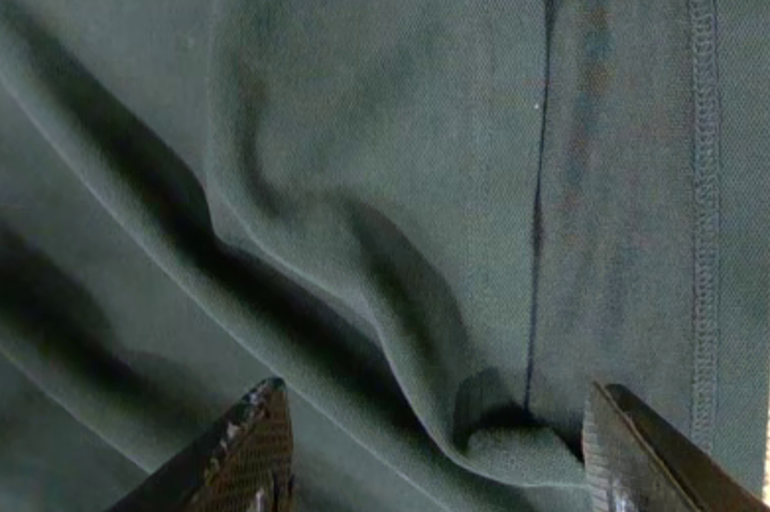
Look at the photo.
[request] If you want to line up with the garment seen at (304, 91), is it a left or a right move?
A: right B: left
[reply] B
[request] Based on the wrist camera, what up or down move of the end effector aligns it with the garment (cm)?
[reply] Up 1.4 cm.
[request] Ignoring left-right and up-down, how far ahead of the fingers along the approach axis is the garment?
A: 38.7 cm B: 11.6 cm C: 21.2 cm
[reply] B
